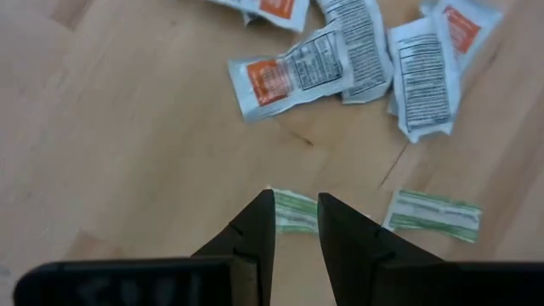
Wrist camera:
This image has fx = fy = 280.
distance from camera to pixel (205, 139): 0.138 meters
pixel (82, 127) z-depth: 0.131 meters
depth reading for the small green-striped packet at (294, 211): 0.147 meters
the small green-striped packet at (294, 211) → pixel (205, 139) length: 0.060 meters
distance pixel (11, 118) to pixel (406, 25): 0.196 meters
farther from lens, pixel (425, 24) or pixel (508, 219): Pixel (508, 219)
depth reading for pixel (406, 25): 0.139 meters
camera-to-pixel (259, 19) distance: 0.135 meters
